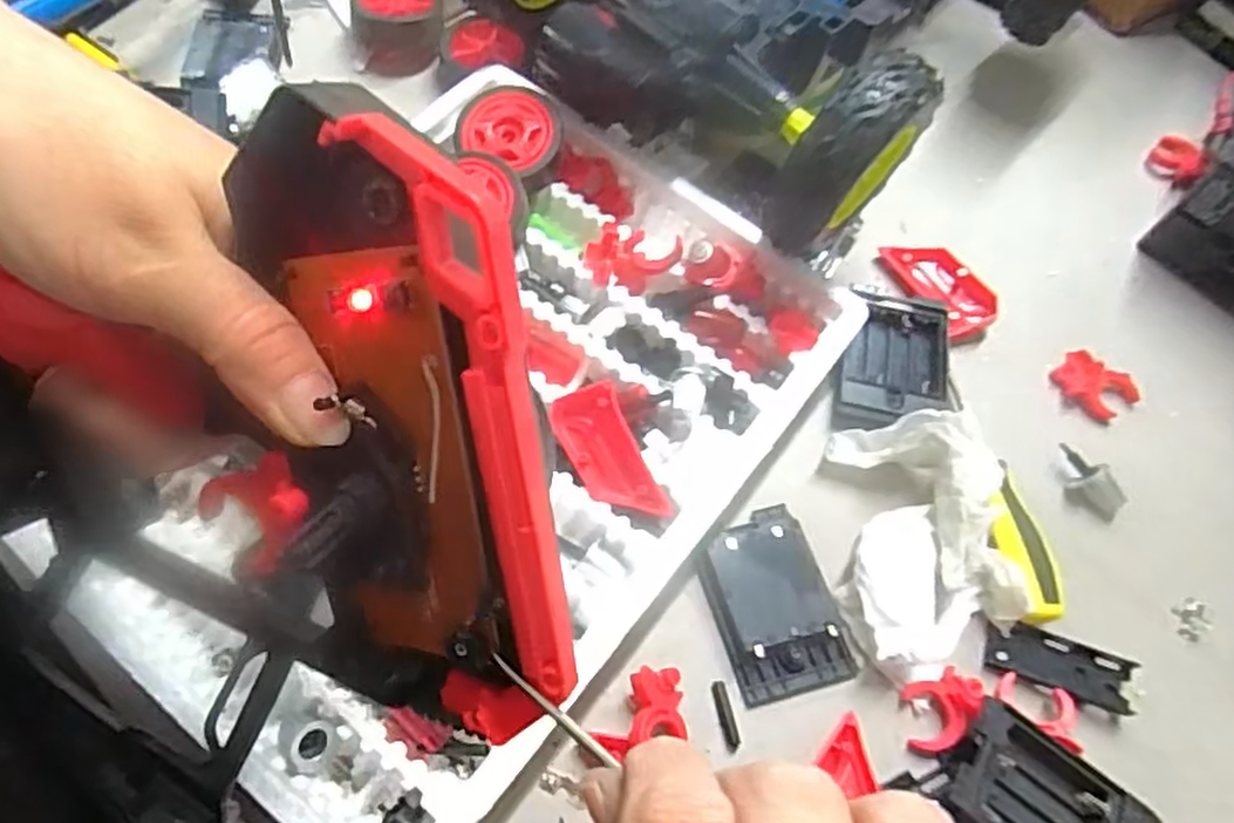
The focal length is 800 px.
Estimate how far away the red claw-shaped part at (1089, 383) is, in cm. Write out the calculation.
Edge pixels: (1059, 363), (1134, 407)
True size ≈ 4.6 cm
Apparent size = √((1134 - 1059)² + (407 - 363)²) = 87 px
Distance from the camera = focal length × true size / apparent size = 800 × 4.6 / 87 = 42.3 cm
